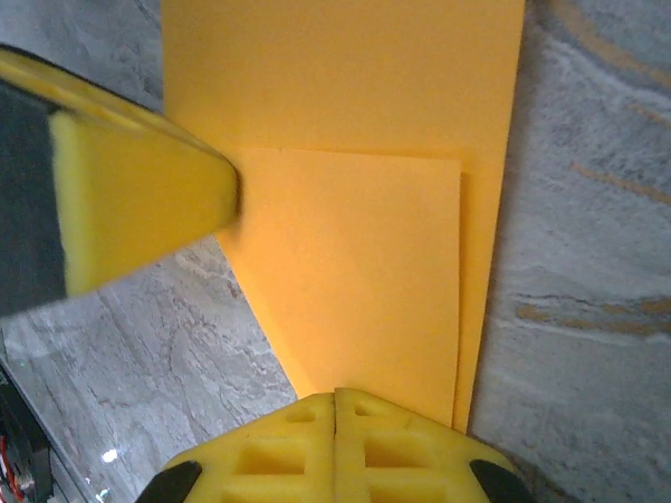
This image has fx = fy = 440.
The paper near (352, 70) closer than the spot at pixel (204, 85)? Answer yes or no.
Yes.
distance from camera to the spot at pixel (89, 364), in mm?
About 203 millimeters.
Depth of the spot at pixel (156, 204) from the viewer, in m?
About 0.09 meters.
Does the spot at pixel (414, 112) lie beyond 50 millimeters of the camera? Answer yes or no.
Yes.
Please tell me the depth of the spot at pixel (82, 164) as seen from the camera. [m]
About 0.08 meters.
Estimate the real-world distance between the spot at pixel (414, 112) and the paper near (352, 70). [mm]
About 15 millimeters.
